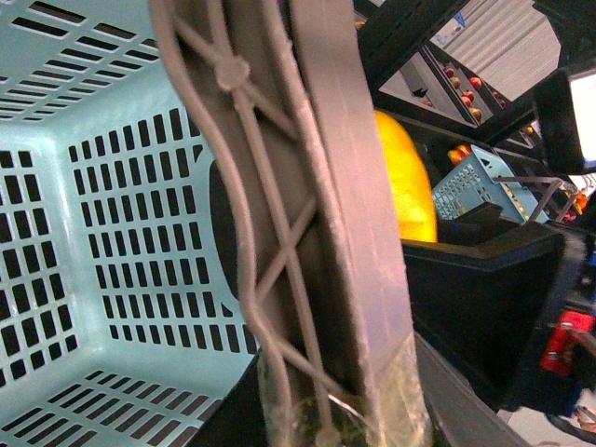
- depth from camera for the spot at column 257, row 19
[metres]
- 0.065 metres
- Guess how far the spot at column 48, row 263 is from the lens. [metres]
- 0.297 metres
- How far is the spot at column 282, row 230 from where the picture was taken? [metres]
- 0.066 metres
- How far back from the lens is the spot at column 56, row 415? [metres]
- 0.262 metres
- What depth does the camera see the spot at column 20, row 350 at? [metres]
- 0.273 metres
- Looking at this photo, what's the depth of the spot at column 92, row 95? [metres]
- 0.261 metres
